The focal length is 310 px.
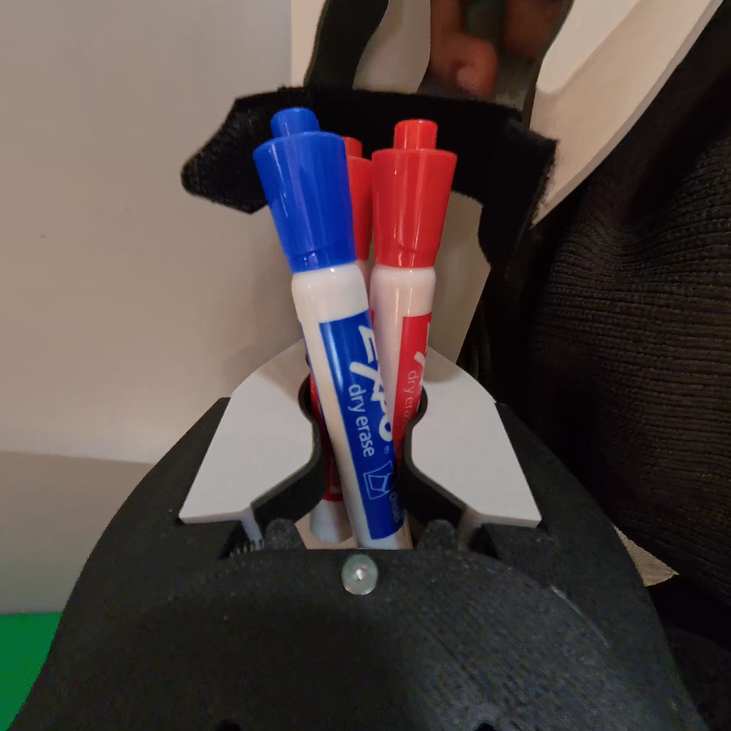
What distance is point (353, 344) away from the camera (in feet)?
0.231

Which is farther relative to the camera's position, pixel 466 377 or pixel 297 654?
pixel 466 377

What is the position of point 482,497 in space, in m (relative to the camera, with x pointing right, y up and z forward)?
(0.025, -0.028, 0.066)

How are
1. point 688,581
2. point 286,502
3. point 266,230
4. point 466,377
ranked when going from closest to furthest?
point 286,502 → point 466,377 → point 266,230 → point 688,581

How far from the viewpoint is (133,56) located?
0.364 ft

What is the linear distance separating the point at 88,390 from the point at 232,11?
0.160 meters

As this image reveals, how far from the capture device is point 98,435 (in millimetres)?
137

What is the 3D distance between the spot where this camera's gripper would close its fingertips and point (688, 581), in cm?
23.8

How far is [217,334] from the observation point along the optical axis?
139 mm

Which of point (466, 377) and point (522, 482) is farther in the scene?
point (466, 377)

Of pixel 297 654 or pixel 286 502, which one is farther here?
pixel 286 502

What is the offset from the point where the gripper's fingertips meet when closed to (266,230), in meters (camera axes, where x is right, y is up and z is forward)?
(-0.042, 0.050, -0.010)

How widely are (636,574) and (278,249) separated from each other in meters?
0.149

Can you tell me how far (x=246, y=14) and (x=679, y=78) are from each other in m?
0.235

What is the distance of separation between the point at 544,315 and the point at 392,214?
0.171 meters

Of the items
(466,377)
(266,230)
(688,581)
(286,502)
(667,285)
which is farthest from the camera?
(688,581)

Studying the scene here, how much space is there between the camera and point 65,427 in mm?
133

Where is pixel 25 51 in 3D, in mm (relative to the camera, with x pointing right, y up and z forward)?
(-116, 107, 104)

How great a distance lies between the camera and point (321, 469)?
0.079 meters

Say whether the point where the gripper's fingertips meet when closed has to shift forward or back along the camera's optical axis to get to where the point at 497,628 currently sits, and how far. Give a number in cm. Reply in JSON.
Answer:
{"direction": "back", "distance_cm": 10.0}

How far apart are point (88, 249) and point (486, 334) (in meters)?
0.240

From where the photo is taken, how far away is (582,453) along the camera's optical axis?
0.677 ft

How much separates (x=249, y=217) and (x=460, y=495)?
0.132 m

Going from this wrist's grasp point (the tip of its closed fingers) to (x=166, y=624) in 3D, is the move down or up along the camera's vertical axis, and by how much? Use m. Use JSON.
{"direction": "down", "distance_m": 0.046}

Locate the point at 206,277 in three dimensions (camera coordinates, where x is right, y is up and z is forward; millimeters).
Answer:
(-69, 38, 133)

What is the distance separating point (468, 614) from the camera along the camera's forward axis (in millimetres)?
46

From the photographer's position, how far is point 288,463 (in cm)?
7.3
